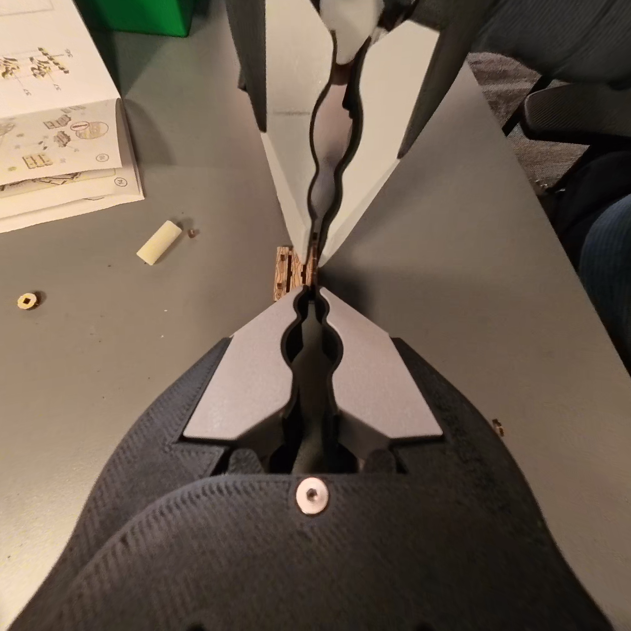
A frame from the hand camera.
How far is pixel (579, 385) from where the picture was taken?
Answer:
15.2 centimetres
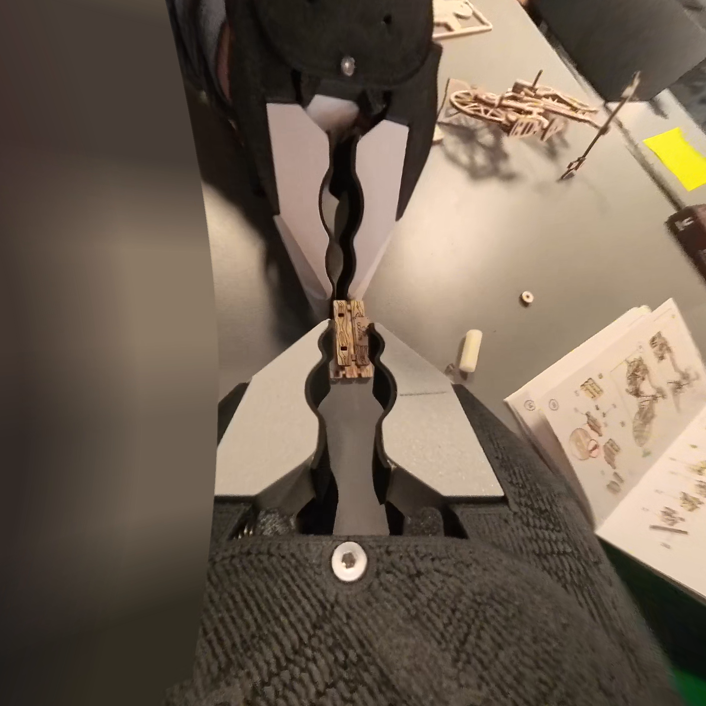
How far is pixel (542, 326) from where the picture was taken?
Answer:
22.1 centimetres
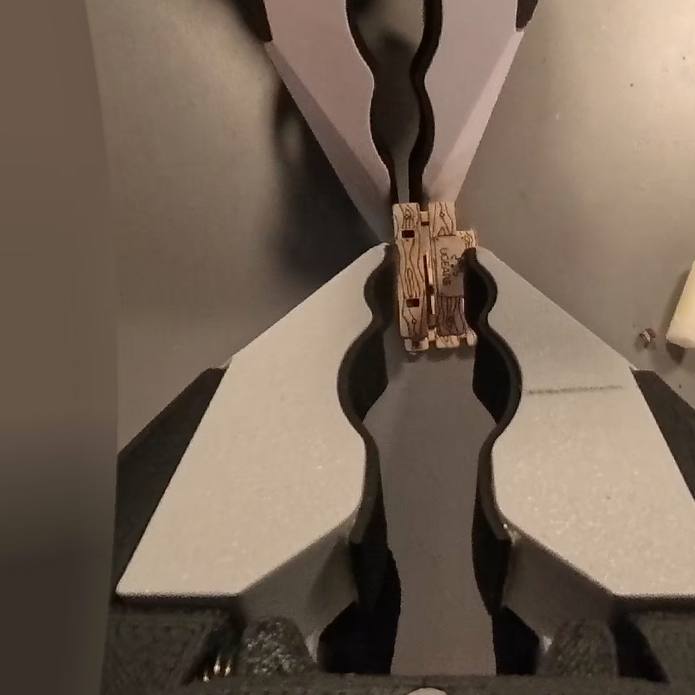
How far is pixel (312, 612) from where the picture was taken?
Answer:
7.4 centimetres
